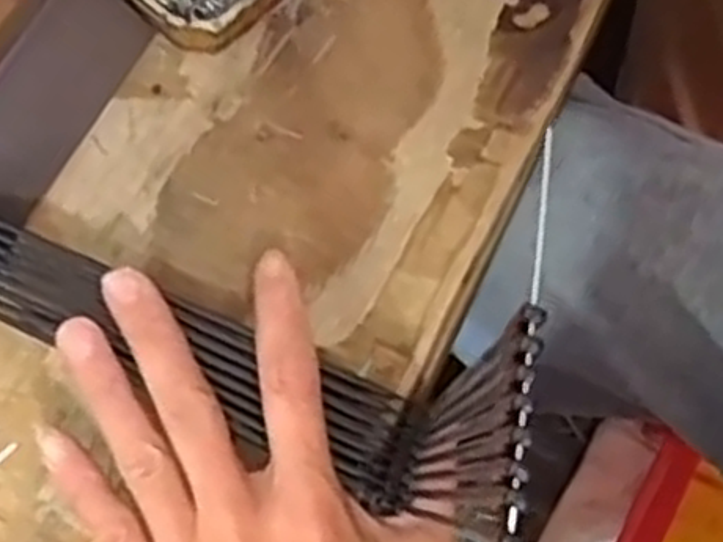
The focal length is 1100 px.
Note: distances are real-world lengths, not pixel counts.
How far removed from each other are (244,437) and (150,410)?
0.107ft

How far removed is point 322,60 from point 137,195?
0.282 feet

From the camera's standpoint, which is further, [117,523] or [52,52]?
[52,52]

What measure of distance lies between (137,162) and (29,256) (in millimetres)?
56

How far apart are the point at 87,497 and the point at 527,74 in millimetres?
215

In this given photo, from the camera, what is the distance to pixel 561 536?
1.046 m

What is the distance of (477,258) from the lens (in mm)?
397

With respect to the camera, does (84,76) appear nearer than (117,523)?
No

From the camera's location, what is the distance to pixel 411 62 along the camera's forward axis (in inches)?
16.53

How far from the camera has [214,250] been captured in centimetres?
40.4

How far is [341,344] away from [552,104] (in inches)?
4.75

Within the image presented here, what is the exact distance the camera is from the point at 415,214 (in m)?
0.402

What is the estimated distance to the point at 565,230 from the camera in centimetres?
45.9

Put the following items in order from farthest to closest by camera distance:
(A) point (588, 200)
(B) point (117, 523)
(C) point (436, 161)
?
(A) point (588, 200)
(C) point (436, 161)
(B) point (117, 523)

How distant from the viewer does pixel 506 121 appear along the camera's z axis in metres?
0.407

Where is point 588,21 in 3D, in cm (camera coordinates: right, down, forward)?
(8.8, -9.7, 41.7)

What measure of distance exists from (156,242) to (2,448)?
0.087m

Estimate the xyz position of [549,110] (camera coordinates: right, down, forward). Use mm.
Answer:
(71, -61, 408)

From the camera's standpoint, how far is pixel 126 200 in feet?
1.350

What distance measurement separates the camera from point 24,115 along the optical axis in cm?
40.8

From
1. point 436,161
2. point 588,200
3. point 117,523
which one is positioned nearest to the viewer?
point 117,523

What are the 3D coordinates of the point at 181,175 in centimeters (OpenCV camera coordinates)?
(-6.6, -3.6, 41.2)
